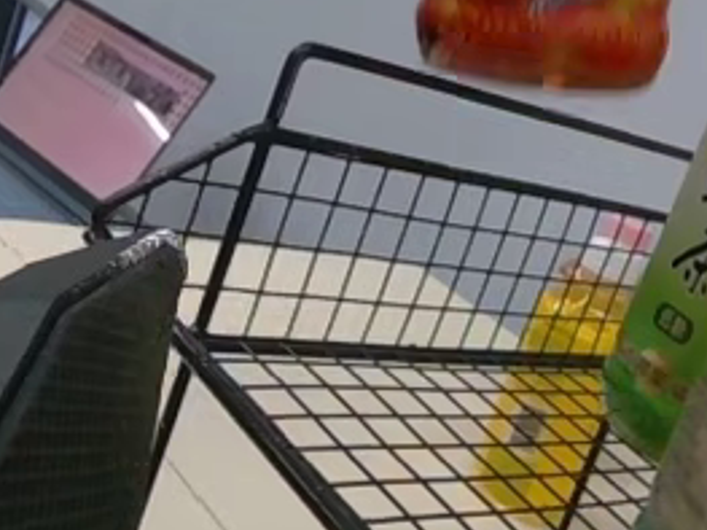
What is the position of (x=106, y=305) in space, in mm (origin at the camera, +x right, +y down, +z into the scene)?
(-19, 3, 84)

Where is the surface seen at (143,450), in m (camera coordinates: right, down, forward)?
(-0.018, 0.016, 0.096)

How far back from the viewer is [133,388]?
0.301ft

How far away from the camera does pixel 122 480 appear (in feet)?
0.291

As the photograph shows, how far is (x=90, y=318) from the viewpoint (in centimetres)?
8.1

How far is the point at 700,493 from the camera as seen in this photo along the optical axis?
18.7 cm

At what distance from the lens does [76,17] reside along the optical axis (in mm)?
1364

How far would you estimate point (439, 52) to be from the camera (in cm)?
21.9

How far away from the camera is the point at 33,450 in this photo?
72 millimetres

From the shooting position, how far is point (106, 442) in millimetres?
85

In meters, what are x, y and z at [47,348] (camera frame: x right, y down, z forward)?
(-0.021, 0.006, 0.076)

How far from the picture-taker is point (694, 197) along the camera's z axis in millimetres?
278
